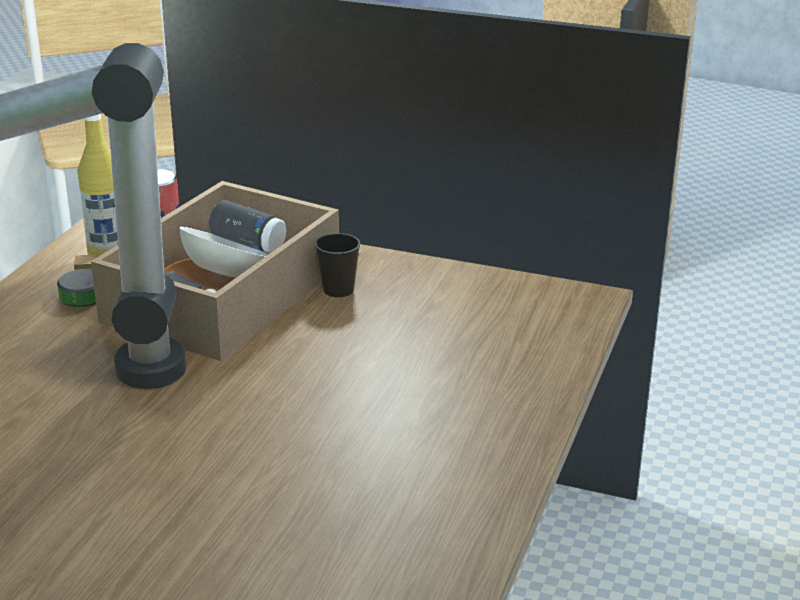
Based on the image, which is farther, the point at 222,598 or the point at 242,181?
the point at 242,181

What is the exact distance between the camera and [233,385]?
2.136 m

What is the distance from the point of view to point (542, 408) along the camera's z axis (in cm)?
208.3

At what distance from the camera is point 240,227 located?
234.9 centimetres

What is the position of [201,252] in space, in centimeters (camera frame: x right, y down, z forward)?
(-33.9, -8.1, 227.2)

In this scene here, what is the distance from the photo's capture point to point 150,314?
2.066 meters

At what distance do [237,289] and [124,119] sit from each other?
393mm

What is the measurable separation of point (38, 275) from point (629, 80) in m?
1.181

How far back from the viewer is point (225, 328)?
2.187 metres

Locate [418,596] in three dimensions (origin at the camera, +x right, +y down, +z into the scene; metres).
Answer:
(0.024, 0.380, 1.705)

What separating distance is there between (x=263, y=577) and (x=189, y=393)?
46.3 cm

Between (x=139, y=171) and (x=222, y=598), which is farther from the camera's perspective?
(x=139, y=171)

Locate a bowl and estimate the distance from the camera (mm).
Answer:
(219, 253), 2261 mm

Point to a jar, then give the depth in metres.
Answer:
(247, 226), 2.344 metres

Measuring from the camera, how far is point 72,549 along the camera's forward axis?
1.782 meters

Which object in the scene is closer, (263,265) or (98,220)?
(263,265)

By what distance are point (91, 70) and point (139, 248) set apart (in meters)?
0.278

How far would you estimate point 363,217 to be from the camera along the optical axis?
9.593 feet

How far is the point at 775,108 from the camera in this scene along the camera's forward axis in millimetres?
5187
